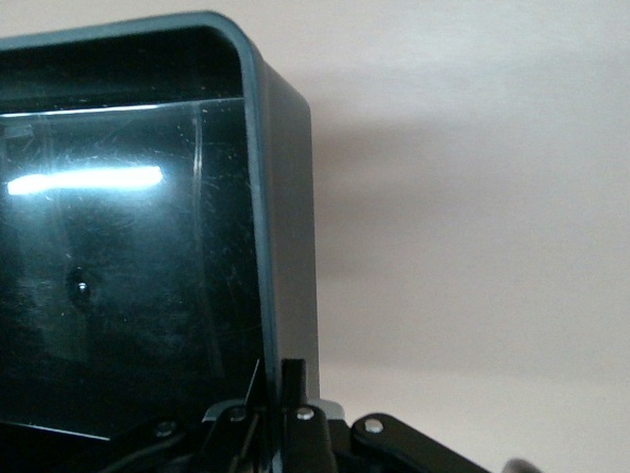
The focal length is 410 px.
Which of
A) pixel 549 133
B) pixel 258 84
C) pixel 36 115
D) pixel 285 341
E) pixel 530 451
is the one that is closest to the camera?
pixel 258 84

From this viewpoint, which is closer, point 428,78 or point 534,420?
point 428,78

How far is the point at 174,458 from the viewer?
105 mm

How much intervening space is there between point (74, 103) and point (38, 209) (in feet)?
0.240

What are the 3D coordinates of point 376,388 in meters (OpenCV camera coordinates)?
(0.061, 0.150, 0.407)

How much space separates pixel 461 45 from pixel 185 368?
0.959 ft

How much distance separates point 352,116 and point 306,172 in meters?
0.177

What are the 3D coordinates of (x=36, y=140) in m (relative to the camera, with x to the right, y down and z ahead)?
(-0.153, -0.053, 0.221)

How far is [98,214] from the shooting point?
22.7 cm

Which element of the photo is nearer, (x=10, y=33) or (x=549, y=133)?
(x=549, y=133)

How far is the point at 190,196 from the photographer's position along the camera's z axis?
0.213 m

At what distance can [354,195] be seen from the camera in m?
0.352

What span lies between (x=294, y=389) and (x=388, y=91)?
0.255m

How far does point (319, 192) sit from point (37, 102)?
0.216 metres

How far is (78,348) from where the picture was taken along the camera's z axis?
0.251 meters

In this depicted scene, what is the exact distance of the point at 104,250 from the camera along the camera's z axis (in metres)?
0.232

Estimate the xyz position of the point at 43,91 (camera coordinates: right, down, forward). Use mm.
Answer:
(-115, -61, 169)

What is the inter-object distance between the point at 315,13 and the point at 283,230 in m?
0.251

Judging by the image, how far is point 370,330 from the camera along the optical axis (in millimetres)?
389

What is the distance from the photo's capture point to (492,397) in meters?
0.386

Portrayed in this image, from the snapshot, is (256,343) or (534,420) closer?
(256,343)

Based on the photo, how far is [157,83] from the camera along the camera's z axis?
16.1 centimetres

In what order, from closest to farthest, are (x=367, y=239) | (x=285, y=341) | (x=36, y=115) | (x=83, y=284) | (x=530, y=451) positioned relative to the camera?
(x=285, y=341)
(x=36, y=115)
(x=83, y=284)
(x=367, y=239)
(x=530, y=451)
